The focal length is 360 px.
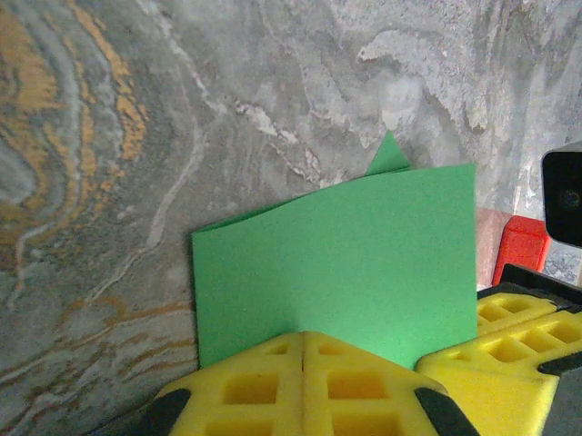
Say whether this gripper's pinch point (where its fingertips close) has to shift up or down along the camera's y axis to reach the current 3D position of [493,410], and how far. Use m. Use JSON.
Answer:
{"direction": "down", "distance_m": 0.023}

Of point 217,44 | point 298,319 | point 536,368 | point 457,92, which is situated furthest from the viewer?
point 457,92

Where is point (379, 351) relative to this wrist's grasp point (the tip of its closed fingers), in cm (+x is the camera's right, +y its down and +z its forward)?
(2.3, 0.3, 1.0)

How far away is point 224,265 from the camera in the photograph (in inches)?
2.64

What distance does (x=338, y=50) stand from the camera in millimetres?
78

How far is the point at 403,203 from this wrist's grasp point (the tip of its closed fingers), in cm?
5.0

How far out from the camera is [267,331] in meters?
0.079

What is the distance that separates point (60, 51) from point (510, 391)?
0.430 feet

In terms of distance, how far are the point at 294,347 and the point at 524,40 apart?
205 millimetres

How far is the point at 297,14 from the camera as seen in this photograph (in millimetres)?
67

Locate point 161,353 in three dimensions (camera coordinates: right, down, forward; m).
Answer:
(-0.024, 0.024, 0.063)

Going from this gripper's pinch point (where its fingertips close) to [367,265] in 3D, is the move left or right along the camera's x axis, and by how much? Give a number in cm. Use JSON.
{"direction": "right", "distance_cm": 1.8}

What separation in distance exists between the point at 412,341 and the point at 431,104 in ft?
0.258

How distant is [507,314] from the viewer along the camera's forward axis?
13.5 centimetres

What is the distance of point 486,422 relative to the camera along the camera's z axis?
10.8 centimetres

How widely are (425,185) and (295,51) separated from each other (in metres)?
0.057

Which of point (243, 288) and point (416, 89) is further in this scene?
point (416, 89)

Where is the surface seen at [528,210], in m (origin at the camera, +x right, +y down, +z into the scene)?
(0.236, -0.008, 0.357)

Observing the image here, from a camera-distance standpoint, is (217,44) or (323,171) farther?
(323,171)

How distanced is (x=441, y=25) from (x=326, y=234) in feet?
0.263

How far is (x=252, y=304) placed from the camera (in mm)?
74

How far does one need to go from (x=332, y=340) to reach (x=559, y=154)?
0.420ft

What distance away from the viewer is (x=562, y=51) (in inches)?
10.88

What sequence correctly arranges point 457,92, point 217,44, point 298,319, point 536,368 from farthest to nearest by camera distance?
point 457,92 > point 536,368 > point 298,319 > point 217,44

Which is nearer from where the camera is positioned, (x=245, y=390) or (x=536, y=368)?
(x=245, y=390)

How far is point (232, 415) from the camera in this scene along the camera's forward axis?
0.190 feet

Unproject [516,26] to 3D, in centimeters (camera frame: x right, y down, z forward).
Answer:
(10.7, -9.3, 17.0)
